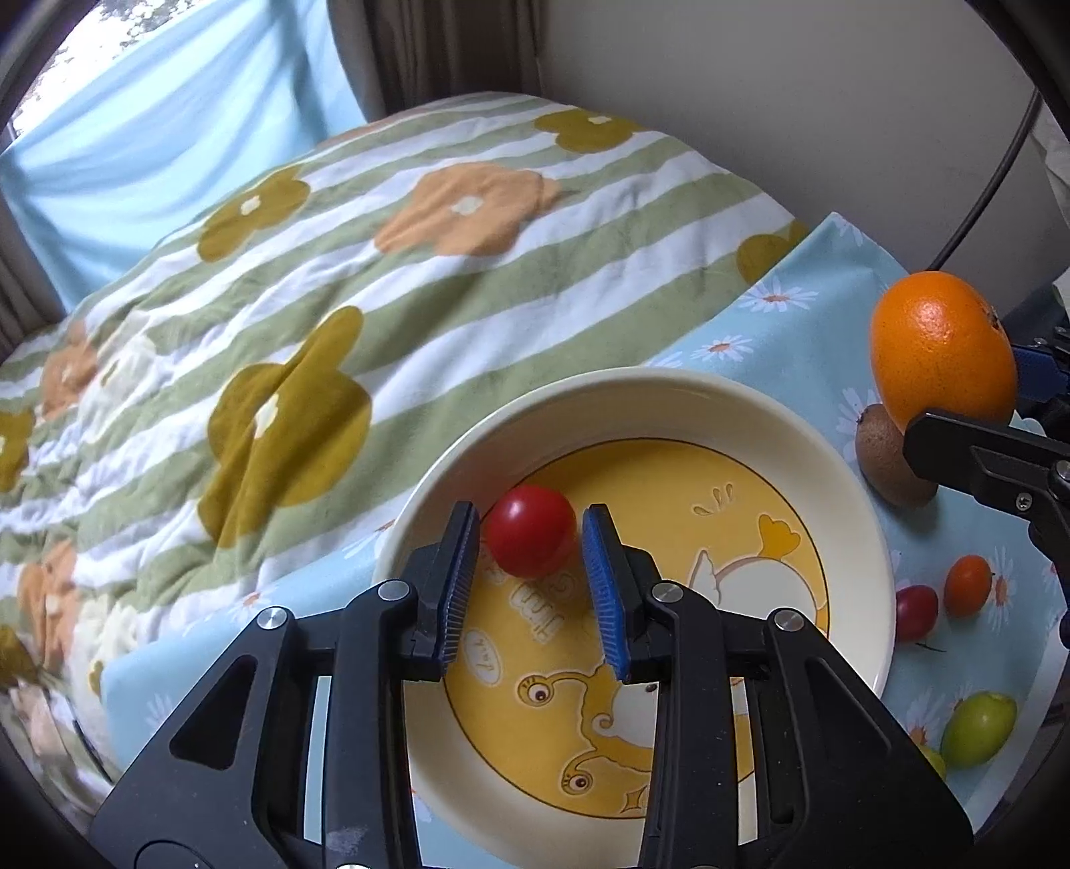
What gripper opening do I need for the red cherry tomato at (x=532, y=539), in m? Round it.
0.03m
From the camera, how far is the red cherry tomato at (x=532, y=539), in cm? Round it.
13cm
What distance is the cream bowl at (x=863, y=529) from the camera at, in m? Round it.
0.12m
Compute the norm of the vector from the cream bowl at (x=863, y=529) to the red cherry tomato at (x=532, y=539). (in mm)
137mm
